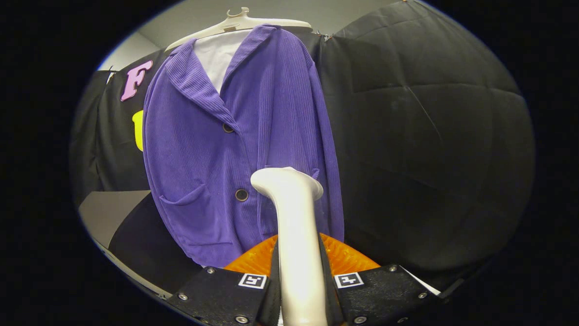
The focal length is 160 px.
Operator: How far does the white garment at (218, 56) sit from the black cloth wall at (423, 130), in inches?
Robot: Roughly 24.1 in.
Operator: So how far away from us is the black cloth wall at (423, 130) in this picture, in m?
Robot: Roughly 0.383 m.
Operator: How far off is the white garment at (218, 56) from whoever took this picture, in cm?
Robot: Roughly 22.3 cm.
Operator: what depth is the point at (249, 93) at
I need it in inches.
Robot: Roughly 9.4 in.
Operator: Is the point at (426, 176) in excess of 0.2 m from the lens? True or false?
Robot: True.
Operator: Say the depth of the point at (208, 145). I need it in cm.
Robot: Roughly 24.4 cm.
